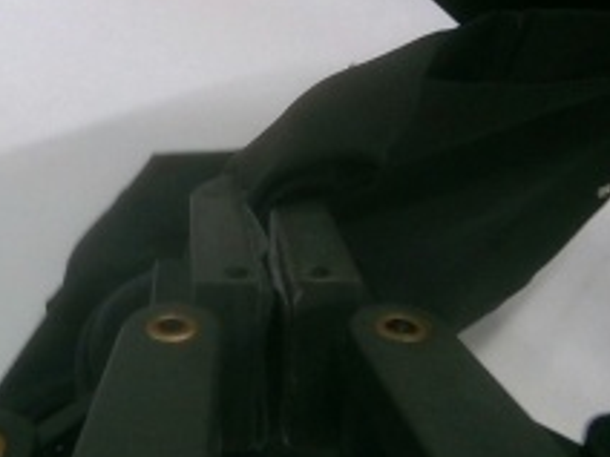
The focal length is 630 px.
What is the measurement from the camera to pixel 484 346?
0.36m

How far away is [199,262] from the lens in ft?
0.28

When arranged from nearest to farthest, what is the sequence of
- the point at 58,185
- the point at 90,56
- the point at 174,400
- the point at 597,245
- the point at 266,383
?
the point at 174,400
the point at 266,383
the point at 58,185
the point at 90,56
the point at 597,245

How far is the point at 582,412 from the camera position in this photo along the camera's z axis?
0.36 meters

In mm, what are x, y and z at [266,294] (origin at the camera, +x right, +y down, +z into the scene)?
(-5, 9, 84)

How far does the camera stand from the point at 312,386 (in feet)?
0.27

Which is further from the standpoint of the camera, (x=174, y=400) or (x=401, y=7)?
(x=401, y=7)

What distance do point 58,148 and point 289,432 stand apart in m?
0.24

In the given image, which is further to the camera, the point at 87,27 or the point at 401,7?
the point at 401,7

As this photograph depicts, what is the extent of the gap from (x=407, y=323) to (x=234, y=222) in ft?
0.11

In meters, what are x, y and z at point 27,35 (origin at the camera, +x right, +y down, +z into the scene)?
(-0.153, -0.107, 0.319)

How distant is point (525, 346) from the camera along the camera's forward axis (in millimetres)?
374

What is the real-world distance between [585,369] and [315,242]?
342 millimetres

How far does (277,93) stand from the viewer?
0.40 m

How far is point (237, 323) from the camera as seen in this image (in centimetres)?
8.1

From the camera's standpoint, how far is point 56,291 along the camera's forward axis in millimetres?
237
